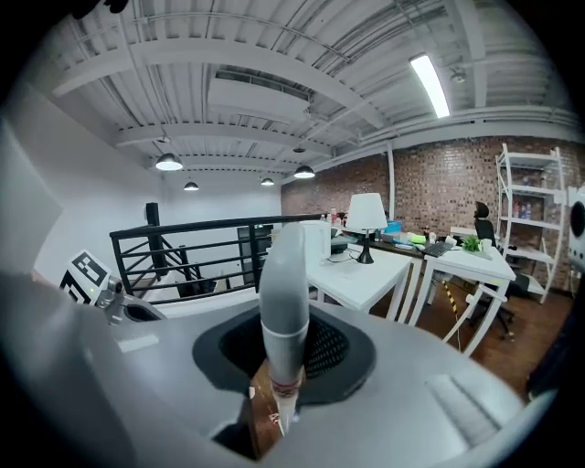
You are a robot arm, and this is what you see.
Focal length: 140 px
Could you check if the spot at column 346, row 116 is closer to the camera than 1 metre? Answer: no
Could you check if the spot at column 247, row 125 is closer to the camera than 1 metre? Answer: no
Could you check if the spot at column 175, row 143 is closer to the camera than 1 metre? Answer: no
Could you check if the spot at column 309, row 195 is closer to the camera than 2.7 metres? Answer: no
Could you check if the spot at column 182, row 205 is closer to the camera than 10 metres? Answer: yes
